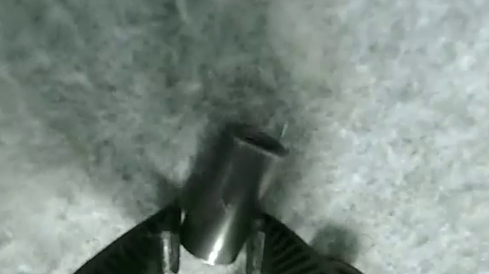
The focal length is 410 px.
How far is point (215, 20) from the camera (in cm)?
10.0
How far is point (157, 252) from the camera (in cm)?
10.4
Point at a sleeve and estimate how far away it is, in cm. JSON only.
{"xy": [228, 193], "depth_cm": 10.7}
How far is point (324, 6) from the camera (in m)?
0.101
